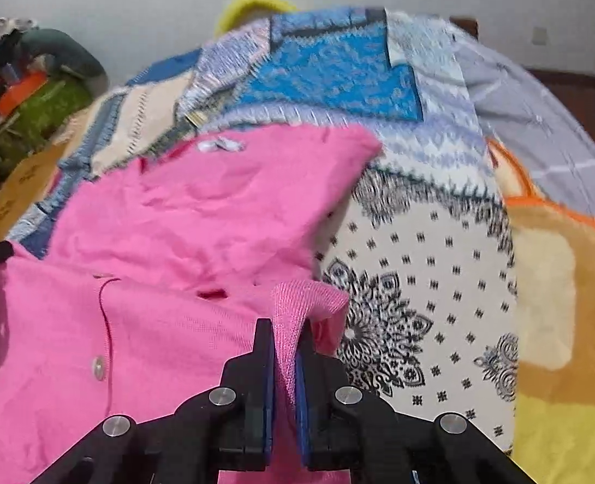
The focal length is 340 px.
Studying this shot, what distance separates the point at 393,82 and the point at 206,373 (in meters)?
0.40

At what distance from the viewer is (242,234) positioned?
0.745 ft

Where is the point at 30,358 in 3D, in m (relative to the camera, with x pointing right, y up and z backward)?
(-0.194, -0.085, -0.177)

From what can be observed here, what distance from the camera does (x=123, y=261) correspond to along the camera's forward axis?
0.23 metres

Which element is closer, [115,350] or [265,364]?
[265,364]

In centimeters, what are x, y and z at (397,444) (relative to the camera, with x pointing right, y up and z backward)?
(2.1, -4.1, -5.8)

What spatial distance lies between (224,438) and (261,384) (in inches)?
0.76

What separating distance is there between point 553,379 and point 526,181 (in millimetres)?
192

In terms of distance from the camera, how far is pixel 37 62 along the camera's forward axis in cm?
106.3

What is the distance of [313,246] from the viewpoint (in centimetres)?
22.1

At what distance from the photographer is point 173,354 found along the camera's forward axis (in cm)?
14.2

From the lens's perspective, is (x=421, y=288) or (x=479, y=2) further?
(x=479, y=2)

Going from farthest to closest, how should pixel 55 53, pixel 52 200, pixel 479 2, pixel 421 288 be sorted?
1. pixel 55 53
2. pixel 479 2
3. pixel 52 200
4. pixel 421 288

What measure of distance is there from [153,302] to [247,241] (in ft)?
0.27

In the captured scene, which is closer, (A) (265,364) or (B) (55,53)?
(A) (265,364)

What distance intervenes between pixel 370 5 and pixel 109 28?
1.18 metres

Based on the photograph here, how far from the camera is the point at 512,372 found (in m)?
0.17

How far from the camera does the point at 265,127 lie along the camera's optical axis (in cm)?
33.3

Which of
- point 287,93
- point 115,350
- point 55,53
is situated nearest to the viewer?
point 115,350

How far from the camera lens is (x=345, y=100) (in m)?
0.37

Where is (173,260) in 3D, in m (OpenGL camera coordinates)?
(-0.086, -0.013, -0.222)

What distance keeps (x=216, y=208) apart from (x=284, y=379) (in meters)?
0.17

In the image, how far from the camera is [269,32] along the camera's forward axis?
0.56 metres
